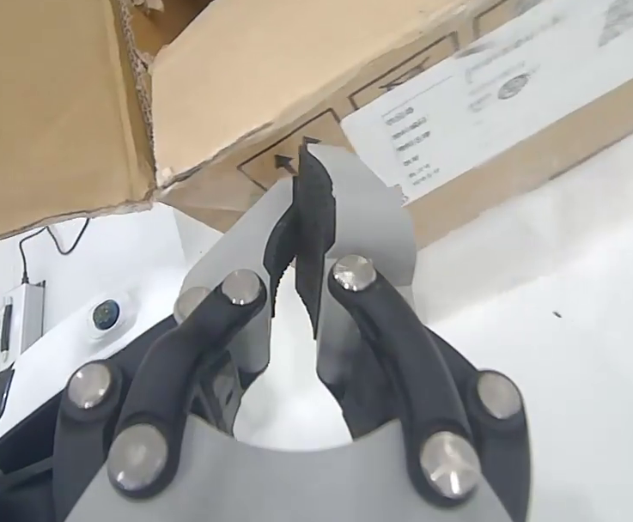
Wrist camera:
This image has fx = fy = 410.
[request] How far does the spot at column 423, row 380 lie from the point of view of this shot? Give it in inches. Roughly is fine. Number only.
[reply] 3
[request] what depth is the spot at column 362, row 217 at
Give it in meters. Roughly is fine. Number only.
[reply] 0.10
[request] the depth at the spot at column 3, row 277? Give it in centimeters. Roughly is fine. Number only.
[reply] 135
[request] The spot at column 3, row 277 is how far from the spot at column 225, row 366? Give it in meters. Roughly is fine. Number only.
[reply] 1.65
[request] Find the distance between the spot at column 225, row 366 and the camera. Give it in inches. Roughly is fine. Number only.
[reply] 3
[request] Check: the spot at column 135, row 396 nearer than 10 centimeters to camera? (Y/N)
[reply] Y
